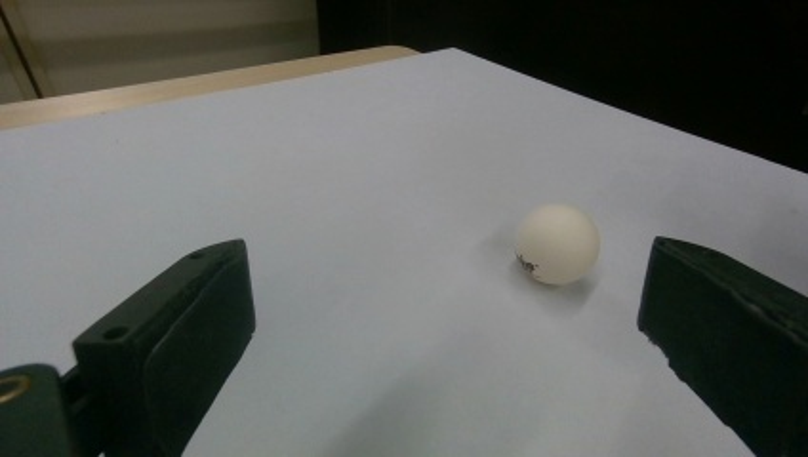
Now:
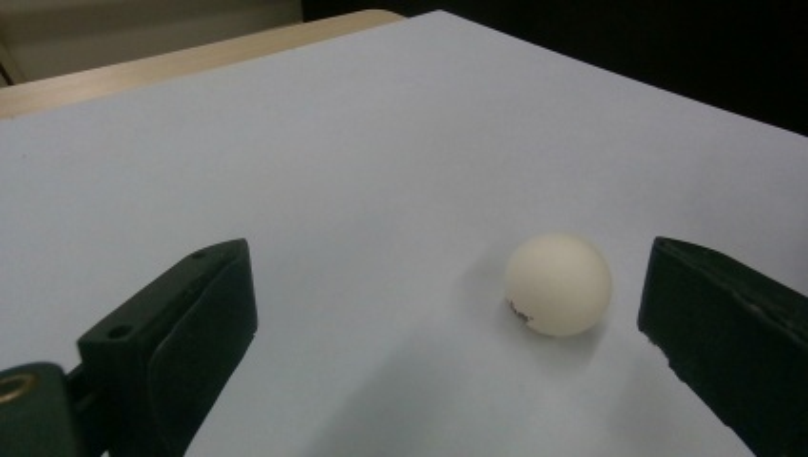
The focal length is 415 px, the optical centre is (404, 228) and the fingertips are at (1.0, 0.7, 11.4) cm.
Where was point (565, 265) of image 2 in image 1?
[564, 224]
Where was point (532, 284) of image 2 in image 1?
[538, 238]
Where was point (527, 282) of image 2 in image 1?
[533, 237]
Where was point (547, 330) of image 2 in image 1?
[550, 279]
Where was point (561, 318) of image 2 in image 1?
[561, 269]
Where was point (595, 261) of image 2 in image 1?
[588, 226]
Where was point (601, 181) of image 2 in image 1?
[594, 184]
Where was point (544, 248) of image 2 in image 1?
[547, 213]
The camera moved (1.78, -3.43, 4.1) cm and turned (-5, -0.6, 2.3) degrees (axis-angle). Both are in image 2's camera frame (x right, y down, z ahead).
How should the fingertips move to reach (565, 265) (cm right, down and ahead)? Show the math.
Same point in image 1: (564, 224)
Lens distortion: small
Corrected for the turn = (564, 224) rotated by (5, 0.6, -2.3) degrees = (569, 181)
Parallax in y = 181 - 265 = -84 px
Pixels from centre = 181 - 228 = -47 px
Depth = (focal length * move down - pixels from centre * move ahead) / parallax = (415 * (-3.43) - (-47) * 4.1) / (-84) = (-1423.45 - (-192.7)) / (-84) = -1230.75 / (-84) = 14.7 cm
Right of the camera = (x - centre x) * depth / focal length = (565 - 404) * 14.7 / 415 = 5.7 cm
Down from the camera = (y - centre y) * depth / focal length = (265 - 228) * 14.7 / 415 = 1.3 cm
From the fingertips = (right, down, depth) - fingertips = (5.7, 1.3, 14.7) - (1.0, 0.7, 11.4) = (4.7, 0.6, 3.3) cm
Between the fingers? no
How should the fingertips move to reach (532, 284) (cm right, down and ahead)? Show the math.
Same point in image 1: (538, 238)
Lens distortion: small
Corrected for the turn = (538, 238) rotated by (5, 0.6, -2.3) degrees = (543, 196)
Parallax in y = 196 - 284 = -88 px
Pixels from centre = 196 - 228 = -32 px
Depth = (focal length * move down - pixels from centre * move ahead) / parallax = (415 * (-3.43) - (-32) * 4.1) / (-88) = (-1423.45 - (-131.2)) / (-88) = -1292.25 / (-88) = 14.7 cm
Right of the camera = (x - centre x) * depth / focal length = (532 - 404) * 14.7 / 415 = 4.5 cm
Down from the camera = (y - centre y) * depth / focal length = (284 - 228) * 14.7 / 415 = 2.0 cm
From the fingertips = (right, down, depth) - fingertips = (4.5, 2.0, 14.7) - (1.0, 0.7, 11.4) = (3.5, 1.3, 3.3) cm
Between the fingers? no
